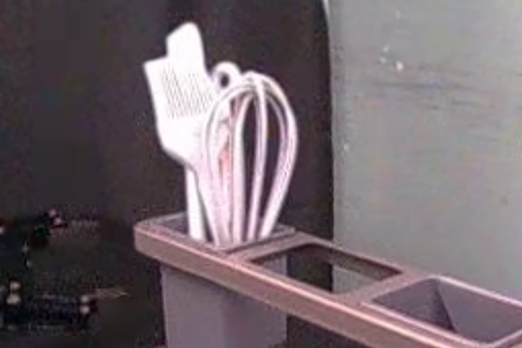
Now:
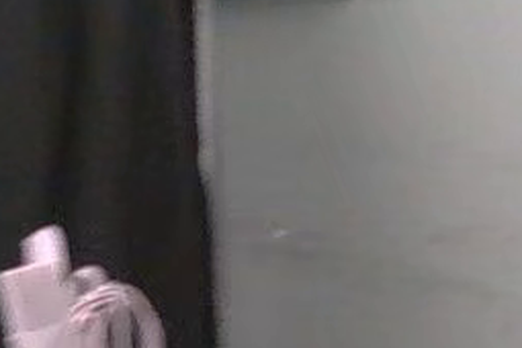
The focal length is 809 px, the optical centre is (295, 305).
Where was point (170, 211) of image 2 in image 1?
[289, 41]
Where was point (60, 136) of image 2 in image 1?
out of view
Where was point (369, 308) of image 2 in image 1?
[488, 141]
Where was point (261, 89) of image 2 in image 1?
out of view
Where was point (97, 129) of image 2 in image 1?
out of view
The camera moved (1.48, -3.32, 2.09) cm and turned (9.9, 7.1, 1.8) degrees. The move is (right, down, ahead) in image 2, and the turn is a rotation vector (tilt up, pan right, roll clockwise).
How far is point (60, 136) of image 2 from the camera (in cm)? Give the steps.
Match in image 1: out of view, so can't triangulate
Depth: about 93.9 cm
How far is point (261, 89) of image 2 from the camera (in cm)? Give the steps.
Match in image 1: out of view, so can't triangulate
Depth: about 96.5 cm
